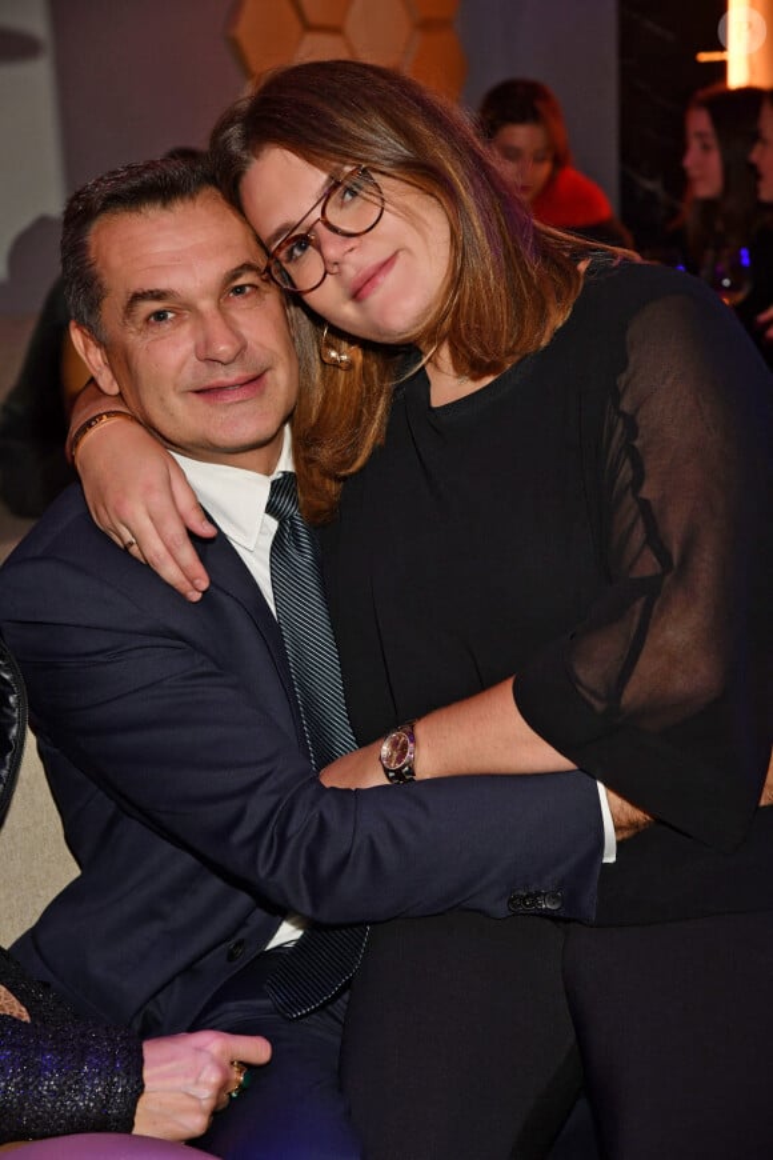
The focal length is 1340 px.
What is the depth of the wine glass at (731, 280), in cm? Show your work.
Opposite edges: (735, 251), (735, 307)
Physical span ≈ 14.7 cm
Apparent span = 307 - 251 = 56 px
Depth = focal length · physical span / apparent span = 1340 · 14.7 / 56 = 351.8 cm
